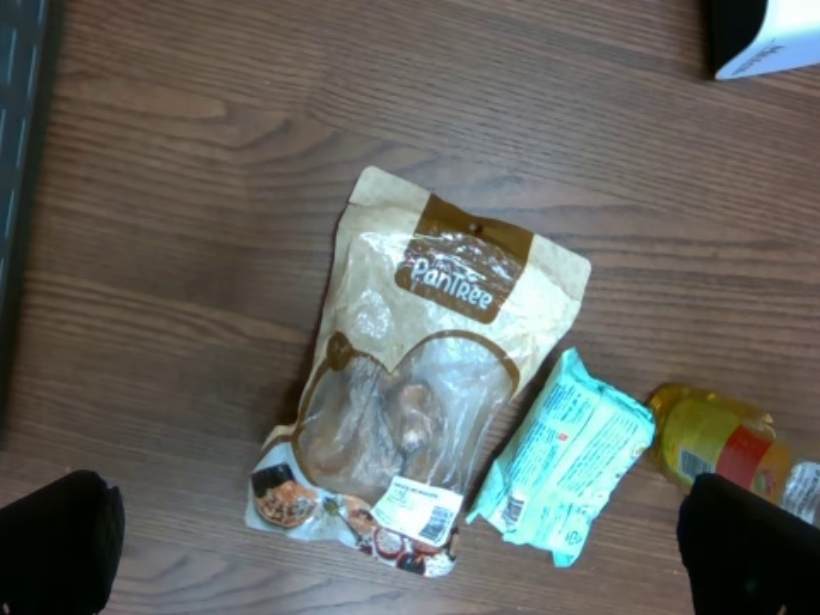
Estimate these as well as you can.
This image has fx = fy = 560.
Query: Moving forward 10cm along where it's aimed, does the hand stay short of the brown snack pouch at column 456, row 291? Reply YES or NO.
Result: YES
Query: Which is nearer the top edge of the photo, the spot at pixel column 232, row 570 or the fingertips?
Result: the fingertips
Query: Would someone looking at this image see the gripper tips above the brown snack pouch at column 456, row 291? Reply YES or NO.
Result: NO
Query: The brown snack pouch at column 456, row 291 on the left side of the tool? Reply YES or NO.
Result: NO
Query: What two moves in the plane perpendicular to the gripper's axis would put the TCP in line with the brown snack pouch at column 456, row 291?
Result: 4.6cm right, 6.6cm down
